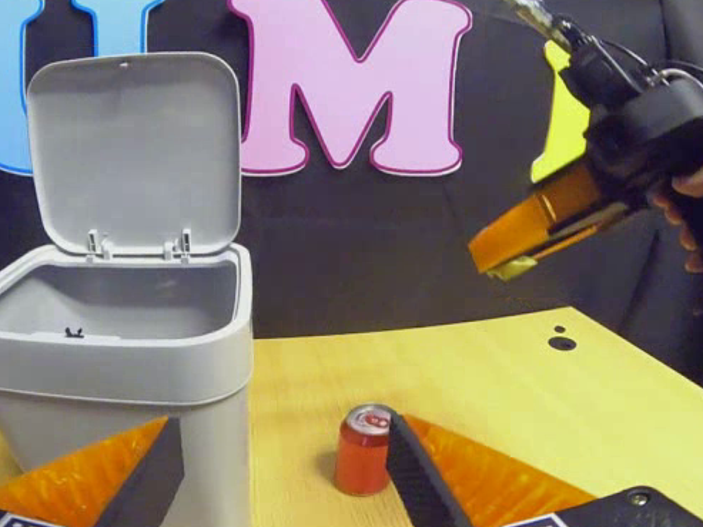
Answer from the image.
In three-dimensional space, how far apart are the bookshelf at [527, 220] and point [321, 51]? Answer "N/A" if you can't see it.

N/A

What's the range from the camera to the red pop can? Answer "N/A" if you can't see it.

0.415 m

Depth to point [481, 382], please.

0.678 m

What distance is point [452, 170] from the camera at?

0.697 m

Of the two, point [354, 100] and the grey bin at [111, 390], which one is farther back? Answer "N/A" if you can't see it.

point [354, 100]

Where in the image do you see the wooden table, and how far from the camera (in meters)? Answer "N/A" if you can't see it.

[623, 416], 0.574 m

